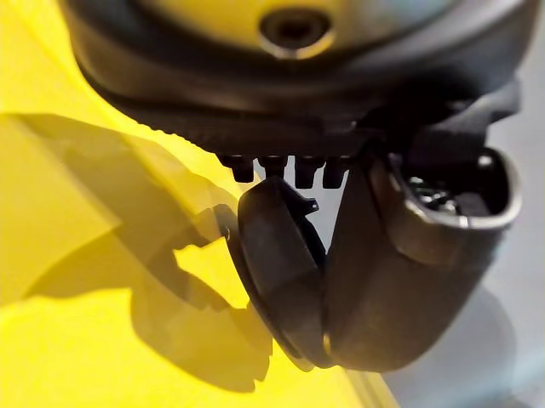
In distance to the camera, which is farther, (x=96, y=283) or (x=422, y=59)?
(x=96, y=283)

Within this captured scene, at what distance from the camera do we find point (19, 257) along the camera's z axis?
0.085 m

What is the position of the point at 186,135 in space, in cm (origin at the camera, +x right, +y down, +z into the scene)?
(-2.4, -2.1, 6.4)

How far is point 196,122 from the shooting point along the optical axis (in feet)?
0.194

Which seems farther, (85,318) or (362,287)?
(85,318)

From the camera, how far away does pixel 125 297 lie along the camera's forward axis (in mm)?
107

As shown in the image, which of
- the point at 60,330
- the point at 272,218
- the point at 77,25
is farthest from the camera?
the point at 272,218

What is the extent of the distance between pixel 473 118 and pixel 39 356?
13.1 cm

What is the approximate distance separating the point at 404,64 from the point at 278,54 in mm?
23

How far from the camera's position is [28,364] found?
0.243 ft

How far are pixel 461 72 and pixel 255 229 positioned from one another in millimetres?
95

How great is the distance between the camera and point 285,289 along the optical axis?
0.369ft

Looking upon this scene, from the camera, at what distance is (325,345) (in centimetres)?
9.1

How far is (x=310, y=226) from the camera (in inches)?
4.62

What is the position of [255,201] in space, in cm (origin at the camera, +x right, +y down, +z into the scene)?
(-1.4, -0.9, 12.7)

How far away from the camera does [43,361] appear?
77 millimetres

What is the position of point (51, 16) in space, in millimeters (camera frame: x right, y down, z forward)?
(-143, -125, 151)

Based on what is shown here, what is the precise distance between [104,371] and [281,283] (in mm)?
70

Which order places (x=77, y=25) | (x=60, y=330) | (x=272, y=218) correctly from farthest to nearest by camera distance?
(x=272, y=218), (x=60, y=330), (x=77, y=25)

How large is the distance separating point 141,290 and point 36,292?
37 mm

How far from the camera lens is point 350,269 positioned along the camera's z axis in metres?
0.068

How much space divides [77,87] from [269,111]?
0.516 ft

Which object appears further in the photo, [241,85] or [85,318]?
[85,318]
